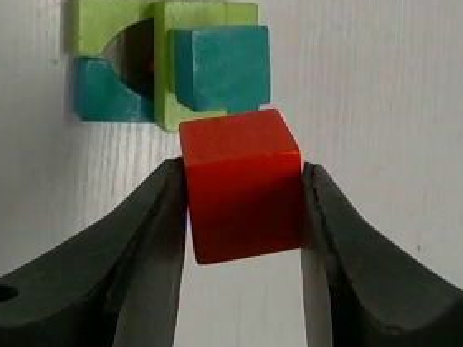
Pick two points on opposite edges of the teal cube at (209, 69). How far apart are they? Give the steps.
Actual span ≈ 3.1 cm
Opposite edges: (174, 71), (269, 67)
Apparent span = √((269 − 174)² + (71 − 67)²) = 95 px
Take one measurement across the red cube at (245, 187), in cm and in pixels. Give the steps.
Actual span ≈ 3.3 cm
Opposite edges: (236, 115), (254, 254)
Apparent span = √((254 − 236)² + (254 − 115)²) = 140 px
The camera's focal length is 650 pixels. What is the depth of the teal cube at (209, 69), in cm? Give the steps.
Distance = focal length × actual span / apparent span = 650 × 3.1 / 95 = 21.2 cm
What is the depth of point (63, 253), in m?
0.092
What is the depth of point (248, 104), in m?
0.207
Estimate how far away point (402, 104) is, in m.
0.342
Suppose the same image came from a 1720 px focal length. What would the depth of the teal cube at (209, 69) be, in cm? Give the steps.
Distance = focal length × actual span / apparent span = 1720 × 3.1 / 95 = 56.1 cm
